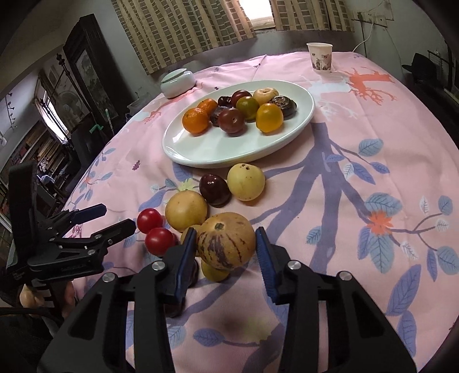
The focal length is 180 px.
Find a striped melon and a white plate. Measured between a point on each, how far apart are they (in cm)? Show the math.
Striped melon: pixel (227, 244), depth ~ 10.5 cm
White plate: pixel (201, 152), depth ~ 26.1 cm
Offset in the image plane ~ 9.6 cm
Depth offset = 26.1 - 10.5 = 15.6 cm
Total distance = sqrt(offset in the image plane**2 + depth offset**2) = sqrt(9.6**2 + 15.6**2) = 18.3 cm
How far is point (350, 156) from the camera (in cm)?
16.8
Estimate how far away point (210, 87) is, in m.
0.466
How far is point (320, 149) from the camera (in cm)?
19.2
